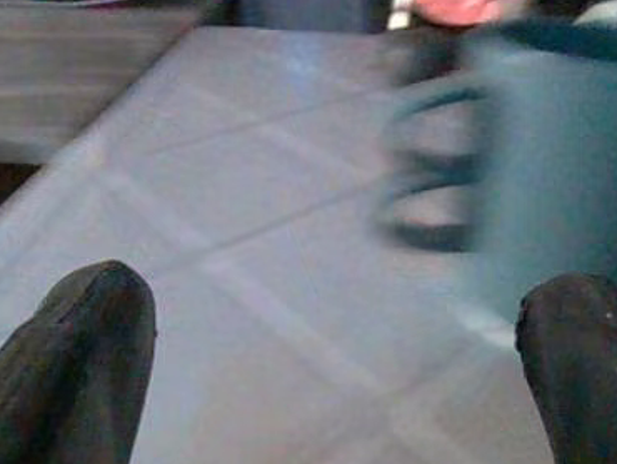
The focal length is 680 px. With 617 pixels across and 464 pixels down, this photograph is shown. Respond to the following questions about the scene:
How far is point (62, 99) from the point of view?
0.410 metres

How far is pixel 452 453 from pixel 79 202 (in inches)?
7.47

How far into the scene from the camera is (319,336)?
0.673ft

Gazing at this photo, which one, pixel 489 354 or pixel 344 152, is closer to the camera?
pixel 489 354

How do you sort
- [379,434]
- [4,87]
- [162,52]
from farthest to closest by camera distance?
[162,52], [4,87], [379,434]

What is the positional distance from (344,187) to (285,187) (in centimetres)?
2.6

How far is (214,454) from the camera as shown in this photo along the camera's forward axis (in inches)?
6.38

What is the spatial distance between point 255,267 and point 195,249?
2.6cm

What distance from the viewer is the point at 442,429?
6.83 inches

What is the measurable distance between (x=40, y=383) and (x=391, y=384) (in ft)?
0.441

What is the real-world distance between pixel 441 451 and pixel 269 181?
0.555 ft

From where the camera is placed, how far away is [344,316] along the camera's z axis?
215mm

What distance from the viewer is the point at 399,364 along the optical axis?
195 mm

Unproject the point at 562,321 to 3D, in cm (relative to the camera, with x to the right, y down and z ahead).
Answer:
(3.3, 1.2, 8.9)

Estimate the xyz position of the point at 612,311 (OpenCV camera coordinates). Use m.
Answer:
(0.037, 0.010, 0.084)

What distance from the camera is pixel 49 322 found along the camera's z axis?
0.076m

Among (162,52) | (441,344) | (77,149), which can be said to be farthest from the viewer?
(162,52)

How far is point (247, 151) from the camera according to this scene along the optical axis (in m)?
0.343

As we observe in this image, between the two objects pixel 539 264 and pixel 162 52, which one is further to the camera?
pixel 162 52

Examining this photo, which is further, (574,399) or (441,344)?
(441,344)

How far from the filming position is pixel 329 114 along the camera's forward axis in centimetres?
40.1

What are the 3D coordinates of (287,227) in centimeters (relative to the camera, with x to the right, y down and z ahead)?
(-0.8, -0.1, 26.7)

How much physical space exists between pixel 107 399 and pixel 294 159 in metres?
0.264
